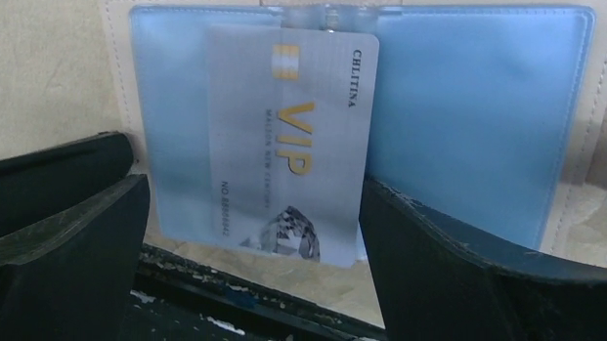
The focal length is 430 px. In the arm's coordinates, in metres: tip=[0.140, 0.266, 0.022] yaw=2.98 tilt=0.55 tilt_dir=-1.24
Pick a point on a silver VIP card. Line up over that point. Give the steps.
Silver VIP card: pixel (288, 138)
Going straight down, the gripper lands at: (256, 181)
Gap right in the picture: about 0.012 m
Gap up in the picture: about 0.019 m
Picture right, in the arm's axes = (cos(yaw), sin(yaw)) = (cos(2.98), sin(2.98)) = (-0.987, 0.161)
Picture up, in the arm's axes = (-sin(yaw), cos(yaw)) = (-0.161, -0.987)
Move = gap right * picture right + gap up * picture up = 0.012 * (-0.987, 0.161) + 0.019 * (-0.161, -0.987) = (-0.015, -0.017) m
Target = tip + move = (0.140, 0.266) + (-0.015, -0.017) = (0.125, 0.249) m
Length of the move = sqrt((-0.015)^2 + (-0.017)^2) = 0.023 m
Lined up already (within 0.02 m)? 0.023 >= 0.02, so no
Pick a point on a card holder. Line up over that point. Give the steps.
Card holder: pixel (120, 86)
Going straight down, the gripper lands at: (256, 181)
Gap right in the picture: about -0.057 m
Gap up in the picture: about 0.030 m
Picture right, in the arm's axes = (cos(yaw), sin(yaw)) = (cos(2.98), sin(2.98)) = (-0.987, 0.161)
Picture up, in the arm's axes = (-sin(yaw), cos(yaw)) = (-0.161, -0.987)
Move = gap right * picture right + gap up * picture up = -0.057 * (-0.987, 0.161) + 0.030 * (-0.161, -0.987) = (0.051, -0.039) m
Target = tip + move = (0.140, 0.266) + (0.051, -0.039) = (0.191, 0.227) m
Length of the move = sqrt(0.051^2 + (-0.039)^2) = 0.064 m
Lined up already (within 0.02 m)? 0.064 >= 0.02, so no
